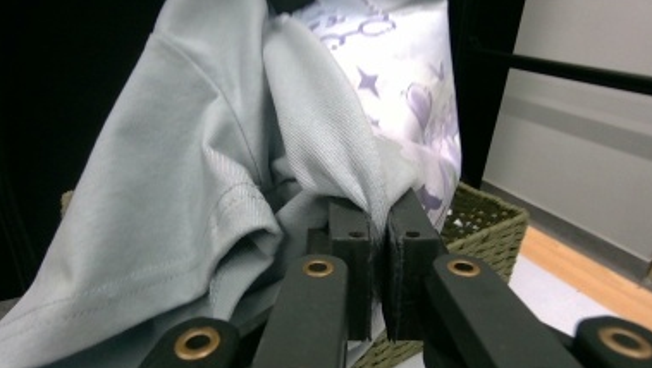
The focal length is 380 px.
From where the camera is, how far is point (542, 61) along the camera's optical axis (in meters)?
1.111

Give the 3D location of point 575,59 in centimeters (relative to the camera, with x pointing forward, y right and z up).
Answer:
(127.5, 87.0, 43.6)

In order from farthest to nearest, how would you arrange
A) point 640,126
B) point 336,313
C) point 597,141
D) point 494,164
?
point 494,164, point 597,141, point 640,126, point 336,313

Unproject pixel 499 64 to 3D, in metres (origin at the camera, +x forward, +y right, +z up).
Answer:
(1.239, 0.584, 0.402)

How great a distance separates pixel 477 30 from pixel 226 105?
1.375 m

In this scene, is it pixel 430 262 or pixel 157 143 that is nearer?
pixel 430 262

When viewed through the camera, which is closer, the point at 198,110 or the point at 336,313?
the point at 336,313

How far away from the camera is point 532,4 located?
1.353m

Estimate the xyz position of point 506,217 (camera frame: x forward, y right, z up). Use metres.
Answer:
(0.357, 0.175, -0.032)

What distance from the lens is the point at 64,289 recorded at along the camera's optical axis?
105 millimetres

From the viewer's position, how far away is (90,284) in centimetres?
11.0

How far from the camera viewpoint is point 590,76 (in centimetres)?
99.3

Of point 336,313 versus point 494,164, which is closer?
point 336,313

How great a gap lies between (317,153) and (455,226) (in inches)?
14.36

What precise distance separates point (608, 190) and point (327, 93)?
1550 millimetres

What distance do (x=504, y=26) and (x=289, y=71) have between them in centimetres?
139.8

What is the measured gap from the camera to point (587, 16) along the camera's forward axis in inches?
47.98

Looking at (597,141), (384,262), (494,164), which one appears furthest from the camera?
(494,164)

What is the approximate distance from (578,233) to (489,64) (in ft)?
2.431

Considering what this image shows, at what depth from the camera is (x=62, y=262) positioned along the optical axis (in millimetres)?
110

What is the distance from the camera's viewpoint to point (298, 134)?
10.6cm

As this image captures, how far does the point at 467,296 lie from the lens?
62 millimetres

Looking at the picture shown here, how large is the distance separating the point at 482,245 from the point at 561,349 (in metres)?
0.293
